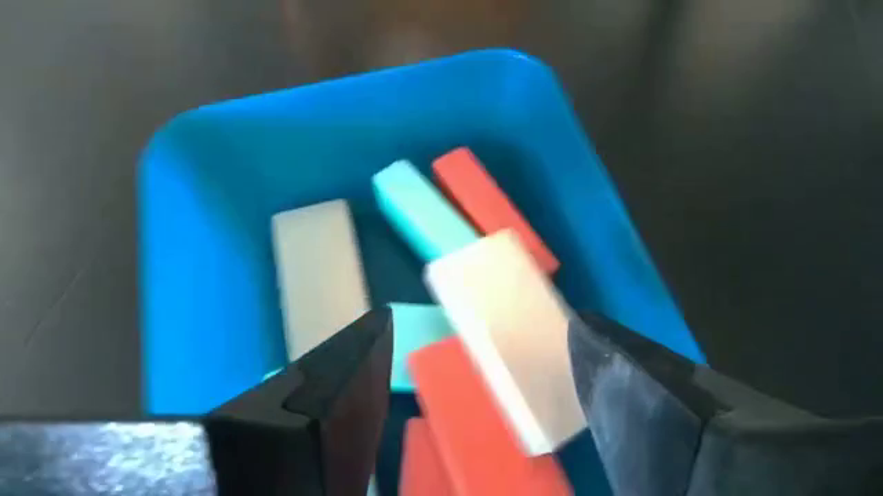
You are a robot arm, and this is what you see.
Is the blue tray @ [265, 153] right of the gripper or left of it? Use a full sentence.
The blue tray lies to the gripper's left.

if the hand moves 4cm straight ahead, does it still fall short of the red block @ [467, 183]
Yep.

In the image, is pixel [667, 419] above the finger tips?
Nope.

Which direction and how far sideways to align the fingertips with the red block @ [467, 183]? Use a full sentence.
The left/right gap between the gripper fingers and the red block @ [467, 183] measures 0.3cm left.

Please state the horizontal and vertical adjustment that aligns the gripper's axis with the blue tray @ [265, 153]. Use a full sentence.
The sideways and vertical offset from the gripper's axis to the blue tray @ [265, 153] is 7.1cm left and 3.5cm up.

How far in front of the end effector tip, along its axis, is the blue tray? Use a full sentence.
Projected onto the approach axis, the distance from the fingertips to the blue tray comes to 5.6cm.

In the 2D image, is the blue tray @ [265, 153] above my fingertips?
Yep.

